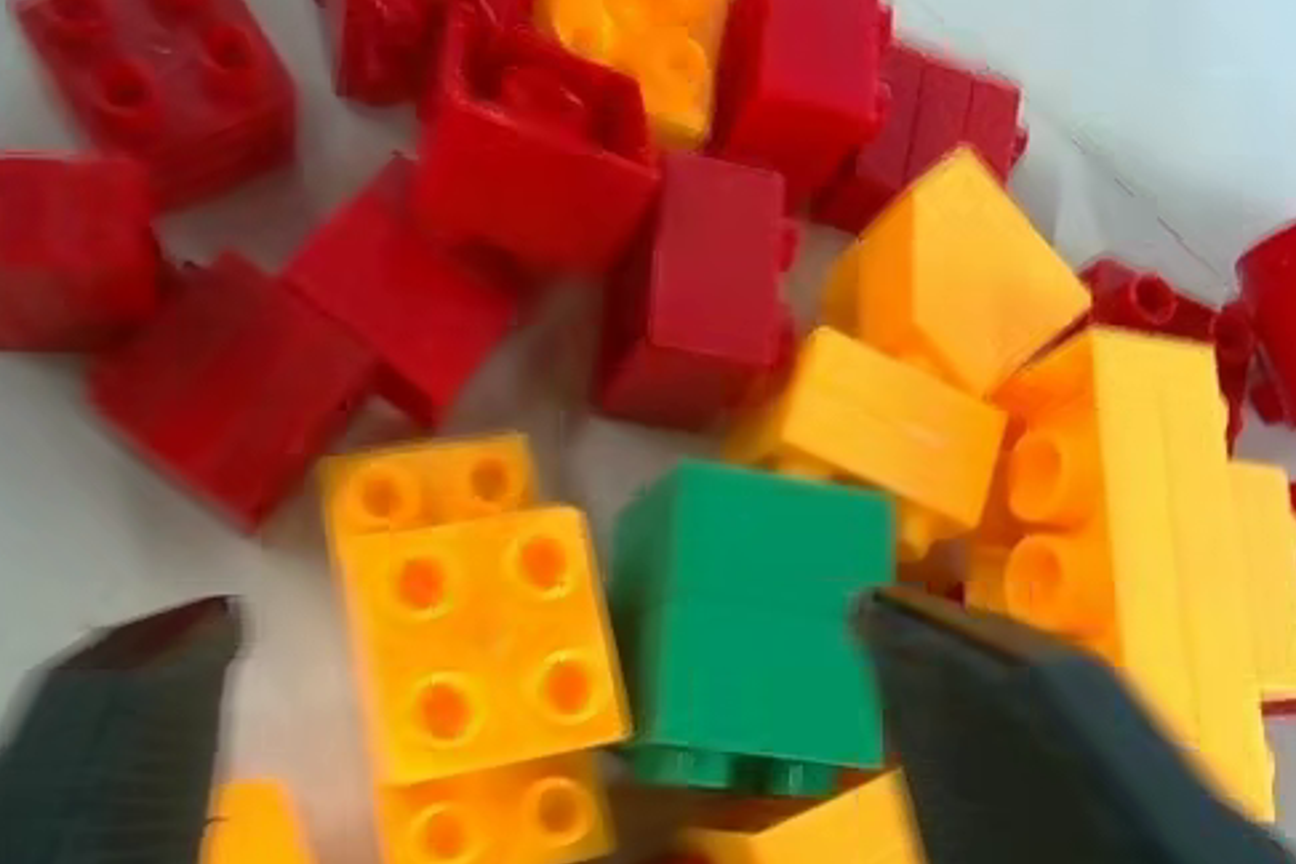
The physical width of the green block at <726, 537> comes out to 1.8cm.
